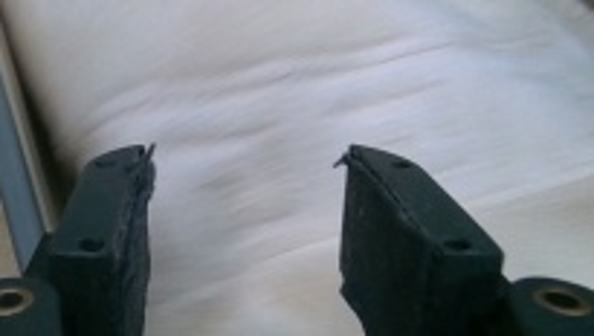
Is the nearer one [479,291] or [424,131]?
[479,291]

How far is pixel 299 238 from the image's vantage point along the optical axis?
0.137 metres

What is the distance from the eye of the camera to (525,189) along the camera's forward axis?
0.162 meters

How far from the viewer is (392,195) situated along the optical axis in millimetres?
89

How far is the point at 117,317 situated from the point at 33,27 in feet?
0.375

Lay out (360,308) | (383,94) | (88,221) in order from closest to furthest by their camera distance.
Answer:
(88,221), (360,308), (383,94)

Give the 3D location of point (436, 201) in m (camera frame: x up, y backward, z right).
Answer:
(-0.004, -0.087, 0.018)

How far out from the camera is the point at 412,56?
17.4 centimetres

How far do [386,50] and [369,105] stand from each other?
0.70 inches

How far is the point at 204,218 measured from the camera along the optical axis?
136 mm

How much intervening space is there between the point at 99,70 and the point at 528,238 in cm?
11.1

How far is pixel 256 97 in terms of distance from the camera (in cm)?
15.9

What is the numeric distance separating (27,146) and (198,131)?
0.063 m

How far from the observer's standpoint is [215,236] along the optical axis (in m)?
0.134

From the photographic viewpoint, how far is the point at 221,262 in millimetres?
129

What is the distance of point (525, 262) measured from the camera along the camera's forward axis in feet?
0.498

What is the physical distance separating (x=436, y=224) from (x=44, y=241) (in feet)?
0.160

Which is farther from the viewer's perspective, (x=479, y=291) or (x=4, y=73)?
(x=4, y=73)

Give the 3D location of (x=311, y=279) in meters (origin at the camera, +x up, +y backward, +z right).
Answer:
(-0.023, -0.130, 0.002)

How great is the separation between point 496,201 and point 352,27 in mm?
57

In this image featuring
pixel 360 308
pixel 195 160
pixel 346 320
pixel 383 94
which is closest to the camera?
pixel 360 308

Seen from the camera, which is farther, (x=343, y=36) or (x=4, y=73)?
(x=343, y=36)

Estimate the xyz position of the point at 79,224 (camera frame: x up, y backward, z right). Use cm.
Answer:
(-0.7, -7.6, -2.7)
